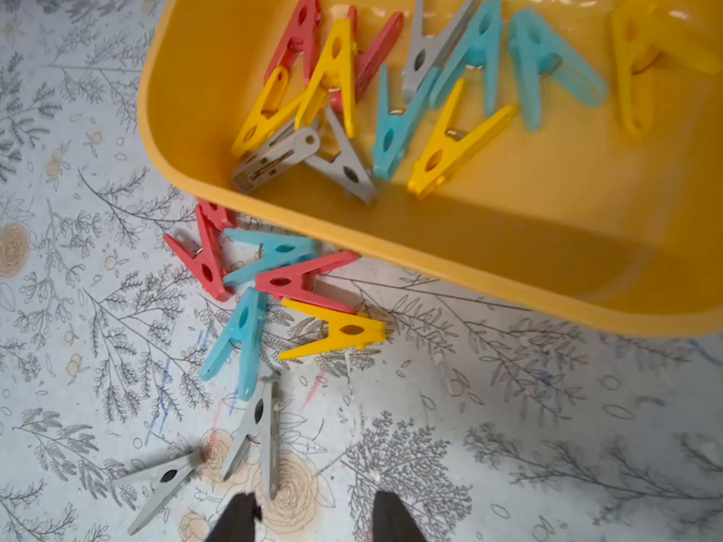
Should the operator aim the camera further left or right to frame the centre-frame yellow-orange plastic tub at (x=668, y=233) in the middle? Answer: Right.
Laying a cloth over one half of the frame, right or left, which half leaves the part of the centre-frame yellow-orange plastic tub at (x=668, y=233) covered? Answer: Right.
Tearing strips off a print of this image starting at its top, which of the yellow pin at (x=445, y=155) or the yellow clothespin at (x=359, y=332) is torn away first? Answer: The yellow pin.
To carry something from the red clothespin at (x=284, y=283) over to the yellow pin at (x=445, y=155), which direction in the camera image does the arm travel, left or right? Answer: Right.
